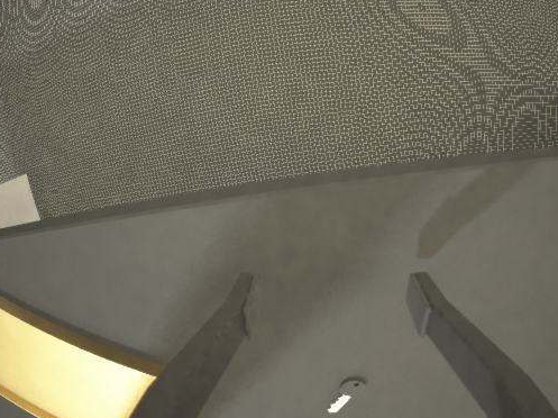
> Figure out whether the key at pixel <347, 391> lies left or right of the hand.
Right.
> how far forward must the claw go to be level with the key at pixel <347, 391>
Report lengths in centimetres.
1.7 cm.
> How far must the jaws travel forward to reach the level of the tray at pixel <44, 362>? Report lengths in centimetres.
1.1 cm.
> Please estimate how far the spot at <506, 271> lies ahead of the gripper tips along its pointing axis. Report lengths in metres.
0.024 m.
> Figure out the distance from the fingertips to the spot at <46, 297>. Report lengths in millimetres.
225 mm.
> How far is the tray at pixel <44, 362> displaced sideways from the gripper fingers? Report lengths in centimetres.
26.8 cm left.
